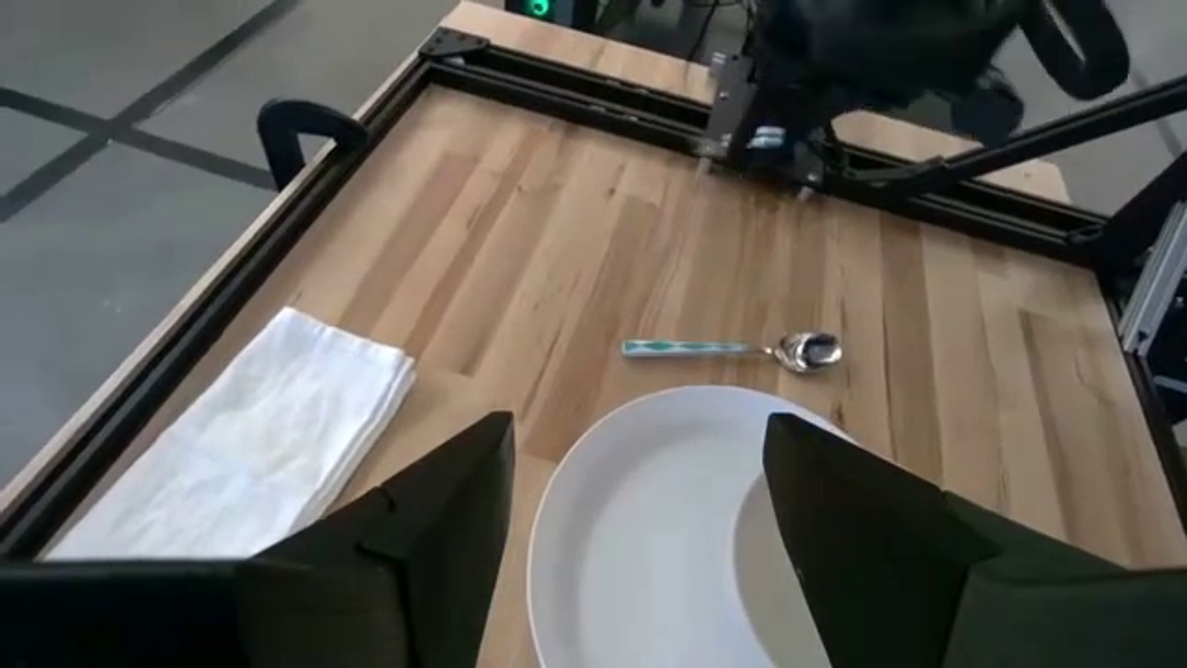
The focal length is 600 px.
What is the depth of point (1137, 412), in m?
0.520
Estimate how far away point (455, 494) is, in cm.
7.2
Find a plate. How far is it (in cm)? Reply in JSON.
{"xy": [640, 602], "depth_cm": 36.8}
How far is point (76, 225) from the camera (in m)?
1.514
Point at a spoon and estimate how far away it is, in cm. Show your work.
Location: (805, 351)
Edge pixels: (622, 352), (841, 352)
Size in the image = 841 − 622 = 219 px
Real size ≈ 18.0 cm
Distance from the camera = focal length × real size / size in the image = 600 × 18.0 / 219 = 49.3 cm
